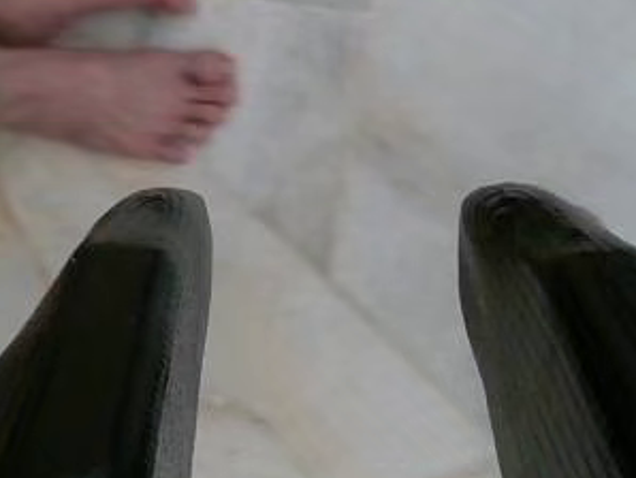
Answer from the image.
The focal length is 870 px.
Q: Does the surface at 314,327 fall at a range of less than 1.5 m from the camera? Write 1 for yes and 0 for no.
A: 1
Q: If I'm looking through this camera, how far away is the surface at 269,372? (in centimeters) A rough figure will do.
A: 69 cm, roughly.
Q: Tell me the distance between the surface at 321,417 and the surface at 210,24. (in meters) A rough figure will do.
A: About 0.33 m apart.
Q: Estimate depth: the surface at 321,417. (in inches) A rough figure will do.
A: The surface at 321,417 sits about 27 in away.
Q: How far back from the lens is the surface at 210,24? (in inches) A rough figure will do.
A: I'd estimate 28 in.
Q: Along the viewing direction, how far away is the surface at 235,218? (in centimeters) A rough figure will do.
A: 69 cm from the camera.
